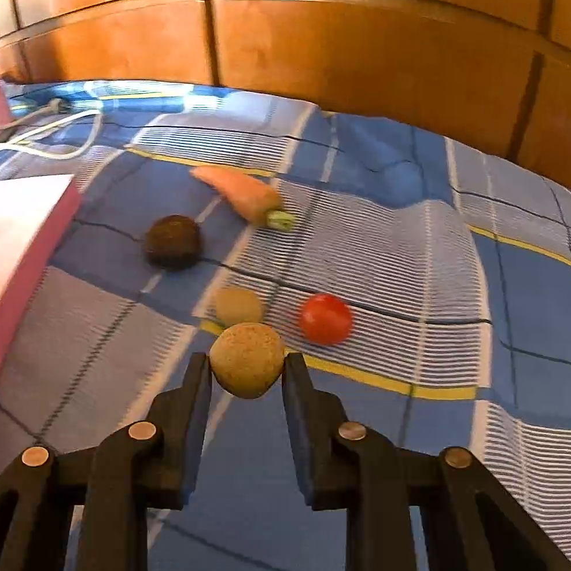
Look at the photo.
Give me the depth of the tan round fruit located at [248, 359]. Use cm. Answer in JSON.
Answer:
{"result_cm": 11.0}
Give me the depth of the red tomato. Use cm. Answer in JSON.
Answer:
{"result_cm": 18.2}
Give me the depth of the dark brown fruit located at [174, 240]. Use cm. Answer in JSON.
Answer:
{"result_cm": 22.9}
Give me the depth of the blue checked bedspread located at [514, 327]. Use cm. Answer in JSON.
Answer:
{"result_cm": 18.7}
Give me the depth of the carrot. Use cm. Answer in JSON.
Answer:
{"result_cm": 26.0}
check: width of the carrot < 1.3 cm? Answer in JSON.
Answer:
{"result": false}
Is the breadth of the red tomato smaller than 7.6 cm? Answer in JSON.
Answer:
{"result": true}
